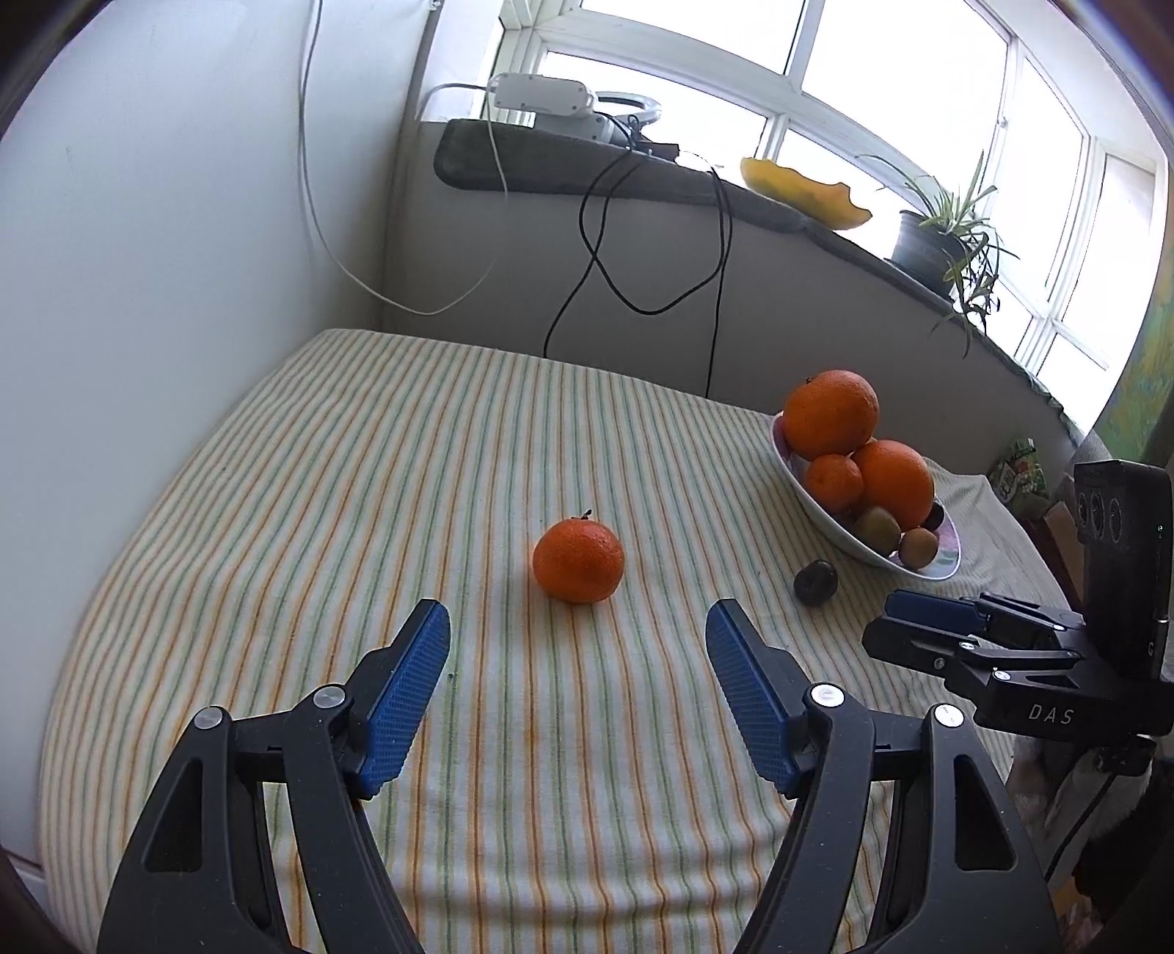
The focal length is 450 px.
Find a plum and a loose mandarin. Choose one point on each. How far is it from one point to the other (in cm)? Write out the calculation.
Plum: at (815, 582), depth: about 21.0 cm
Loose mandarin: at (578, 562), depth: about 17.4 cm
Difference in the image plane: about 12.6 cm
Depth difference = 21.0 - 17.4 = 3.6 cm
Distance = sqrt(difference in the image plane^2 + depth difference^2) = sqrt(12.6^2 + 3.6^2) = 13.1 cm
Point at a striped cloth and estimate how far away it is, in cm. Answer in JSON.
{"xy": [367, 478], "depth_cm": 21.3}
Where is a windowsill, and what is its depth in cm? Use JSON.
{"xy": [661, 177], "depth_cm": 39.9}
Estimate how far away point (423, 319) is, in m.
0.495
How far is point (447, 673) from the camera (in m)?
0.148
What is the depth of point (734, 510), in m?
0.264
